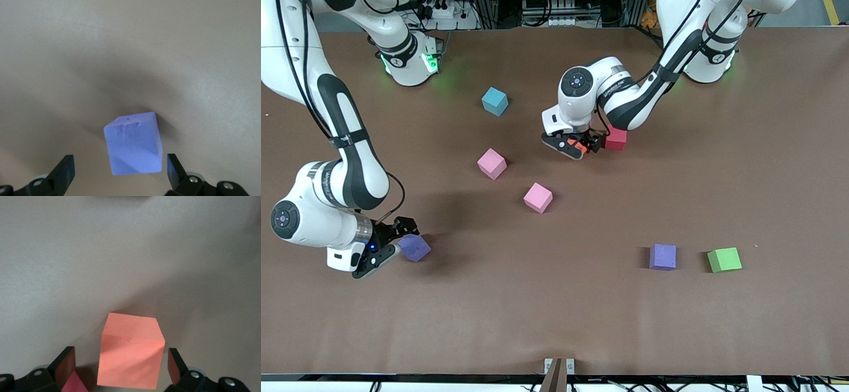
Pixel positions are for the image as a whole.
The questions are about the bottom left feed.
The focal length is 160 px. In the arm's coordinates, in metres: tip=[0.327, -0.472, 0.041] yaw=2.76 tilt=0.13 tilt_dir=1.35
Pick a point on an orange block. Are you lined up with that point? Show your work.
Orange block: pixel (130, 355)
Going straight down, the gripper lands at: (121, 355)
Gap right in the picture ≈ 0.010 m
Gap up in the picture ≈ 0.007 m
Picture right, in the arm's axes = (cos(yaw), sin(yaw)) = (cos(2.76), sin(2.76)) = (-0.928, 0.372)
Picture up, in the arm's axes = (-sin(yaw), cos(yaw)) = (-0.372, -0.928)
Move = gap right × picture right + gap up × picture up = 0.010 × (-0.928, 0.372) + 0.007 × (-0.372, -0.928) = (-0.012, -0.003) m
New position = tip + move = (0.327, -0.472) + (-0.012, -0.003) = (0.315, -0.475) m
Distance to move = √((-0.012)² + (-0.003)²) = 0.012 m
Lined up (within 0.02 m)? 0.012 < 0.02, so yes
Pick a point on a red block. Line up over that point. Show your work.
Red block: pixel (73, 384)
Going straight down, the gripper lands at: (121, 355)
Gap right in the picture ≈ -0.067 m
Gap up in the picture ≈ -0.064 m
Picture right, in the arm's axes = (cos(yaw), sin(yaw)) = (cos(2.76), sin(2.76)) = (-0.928, 0.372)
Picture up, in the arm's axes = (-sin(yaw), cos(yaw)) = (-0.372, -0.928)
Move = gap right × picture right + gap up × picture up = -0.067 × (-0.928, 0.372) + (-0.064) × (-0.372, -0.928) = (0.086, 0.034) m
New position = tip + move = (0.327, -0.472) + (0.086, 0.034) = (0.413, -0.438) m
Distance to move = √(0.086² + 0.034²) = 0.092 m
Lined up before the move (within 0.02 m)? 0.092 ≥ 0.02, so no
